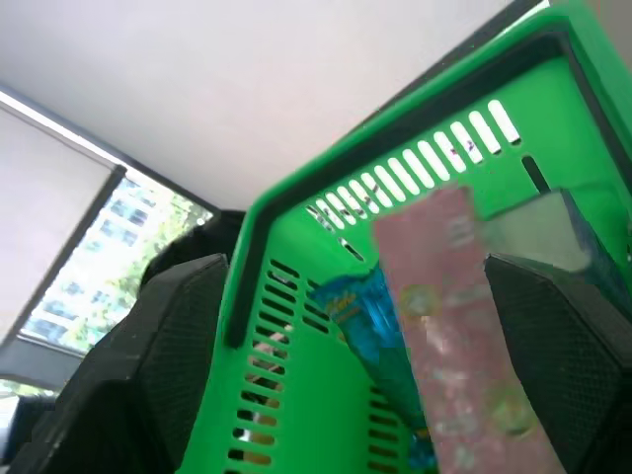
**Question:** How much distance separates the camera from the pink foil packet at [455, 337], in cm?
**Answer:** Its depth is about 18.3 cm.

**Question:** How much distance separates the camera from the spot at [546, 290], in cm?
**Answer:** Its depth is about 7.7 cm.

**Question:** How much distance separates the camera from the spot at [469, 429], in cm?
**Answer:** Its depth is about 17.1 cm.

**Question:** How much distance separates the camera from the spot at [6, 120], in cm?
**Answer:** Its depth is about 115.8 cm.

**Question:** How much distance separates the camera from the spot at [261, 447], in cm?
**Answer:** Its depth is about 27.5 cm.

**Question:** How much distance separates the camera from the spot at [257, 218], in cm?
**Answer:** Its depth is about 36.1 cm.

